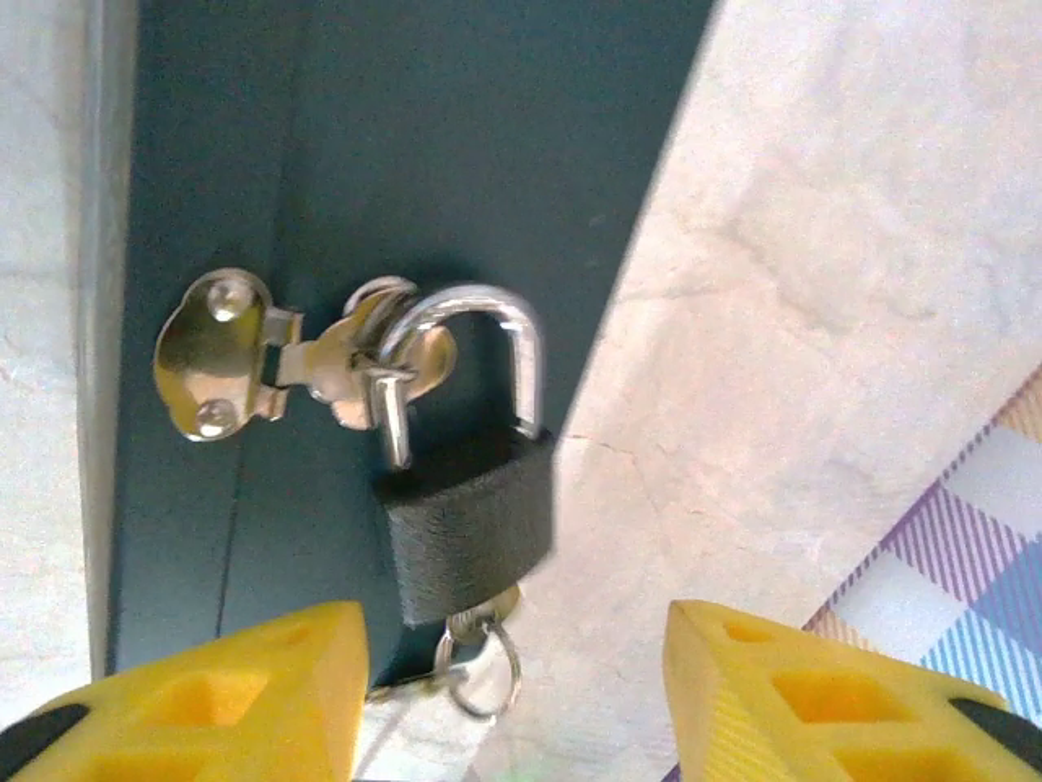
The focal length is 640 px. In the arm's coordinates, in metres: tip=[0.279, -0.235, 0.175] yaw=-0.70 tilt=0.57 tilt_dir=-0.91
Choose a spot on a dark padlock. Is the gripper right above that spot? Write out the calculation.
Dark padlock: at (468, 509)
Where the gripper would land: (461, 561)
Offset right in the picture ~ 0.002 m
Offset up in the picture ~ 0.010 m
Picture right, in the arm's axes = (cos(yaw), sin(yaw)) = (cos(-0.70), sin(-0.70)) = (0.765, -0.644)
Picture up, in the arm's axes = (-sin(yaw), cos(yaw)) = (0.644, 0.765)
Move = offset right * picture right + offset up * picture up = 0.002 * (0.765, -0.644) + 0.010 * (0.644, 0.765) = (0.008, 0.006) m
Goal = tip + move = (0.279, -0.235) + (0.008, 0.006) = (0.287, -0.229) m
Length of the move = sqrt(0.008**2 + 0.006**2) = 0.010 m
Lined up (within 0.02 m)? 0.010 < 0.02, so yes
